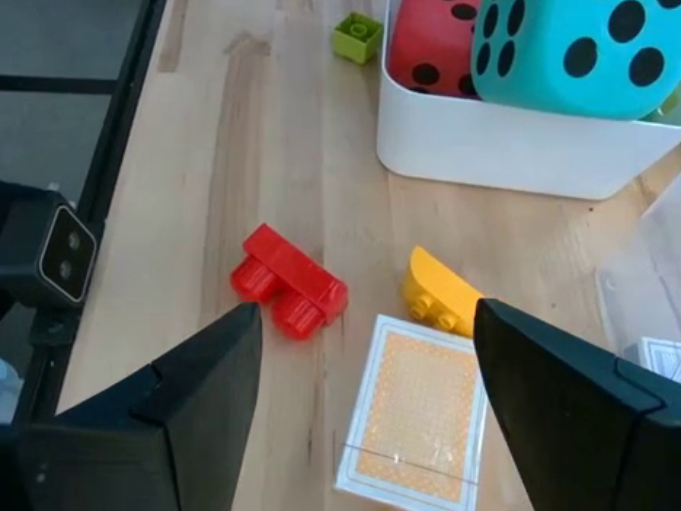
Question: With y measured upward from the image's bottom edge, which of the little green plastic block at (358, 37) or the orange-backed card pack comes first when sorting by y ascending? Return JSON.
Answer: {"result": "the orange-backed card pack"}

Question: After turning the picture upside down, would the small yellow plastic block at (440, 291) end up nearer the top edge than the orange-backed card pack? Return JSON.
Answer: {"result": "no"}

Question: If you spun the picture half a turn, which of the red two-knob plastic block at (291, 283) or the little green plastic block at (358, 37) would sit higher in the frame? Return JSON.
Answer: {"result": "the red two-knob plastic block"}

